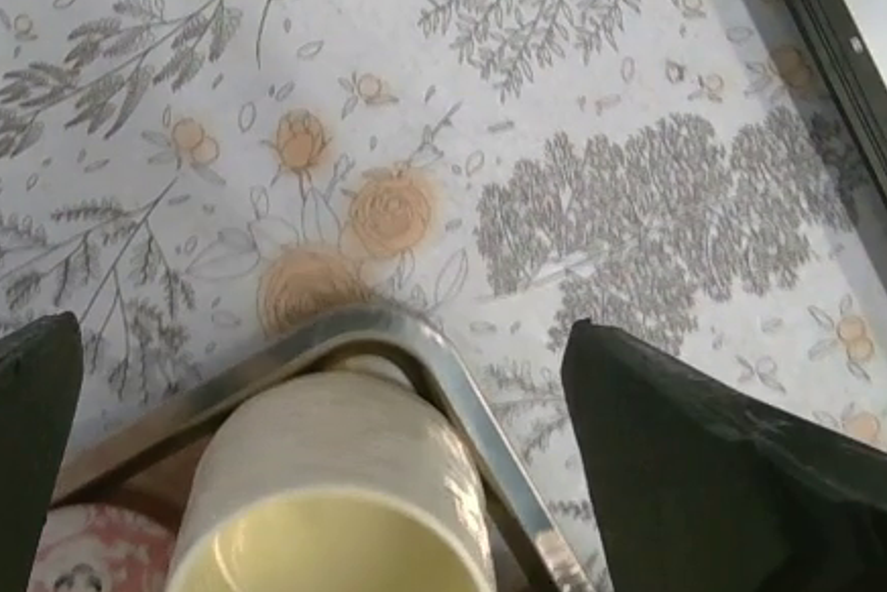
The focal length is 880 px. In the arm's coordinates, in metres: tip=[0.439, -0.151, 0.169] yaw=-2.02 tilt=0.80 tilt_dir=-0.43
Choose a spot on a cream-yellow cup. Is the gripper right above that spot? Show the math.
Cream-yellow cup: at (332, 572)
Spot straight below the gripper: (339, 257)
Gap right in the picture ≈ -0.002 m
Gap up in the picture ≈ -0.107 m
Picture right, in the arm's axes = (cos(yaw), sin(yaw)) = (cos(-2.02), sin(-2.02)) = (-0.434, -0.901)
Picture up, in the arm's axes = (-sin(yaw), cos(yaw)) = (0.901, -0.434)
Move = gap right × picture right + gap up × picture up = -0.002 × (-0.434, -0.901) + (-0.107) × (0.901, -0.434) = (-0.096, 0.048) m
Goal = tip + move = (0.439, -0.151) + (-0.096, 0.048) = (0.343, -0.103) m
Length of the move = √((-0.096)² + 0.048²) = 0.107 m
Lined up (within 0.02 m)? 0.107 ≥ 0.02, so no
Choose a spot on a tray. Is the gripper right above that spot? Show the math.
Tray: at (491, 440)
Spot straight below the gripper: (339, 257)
Gap right in the picture ≈ 0.053 m
Gap up in the picture ≈ -0.063 m
Picture right, in the arm's axes = (cos(yaw), sin(yaw)) = (cos(-2.02), sin(-2.02)) = (-0.434, -0.901)
Picture up, in the arm's axes = (-sin(yaw), cos(yaw)) = (0.901, -0.434)
Move = gap right × picture right + gap up × picture up = 0.053 × (-0.434, -0.901) + (-0.063) × (0.901, -0.434) = (-0.080, -0.020) m
Goal = tip + move = (0.439, -0.151) + (-0.080, -0.020) = (0.359, -0.171) m
Length of the move = √((-0.080)² + (-0.020)²) = 0.082 m
Lined up (within 0.02 m)? 0.082 ≥ 0.02, so no
